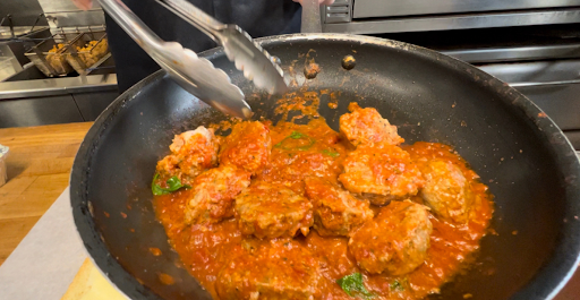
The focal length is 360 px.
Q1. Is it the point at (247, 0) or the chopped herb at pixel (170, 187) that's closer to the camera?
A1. chopped herb at pixel (170, 187)

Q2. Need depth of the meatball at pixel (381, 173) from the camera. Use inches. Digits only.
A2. 9.3

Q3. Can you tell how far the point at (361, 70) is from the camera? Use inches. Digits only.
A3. 11.8

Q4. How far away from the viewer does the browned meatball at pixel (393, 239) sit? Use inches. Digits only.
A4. 7.9

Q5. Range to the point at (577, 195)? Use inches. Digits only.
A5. 6.8

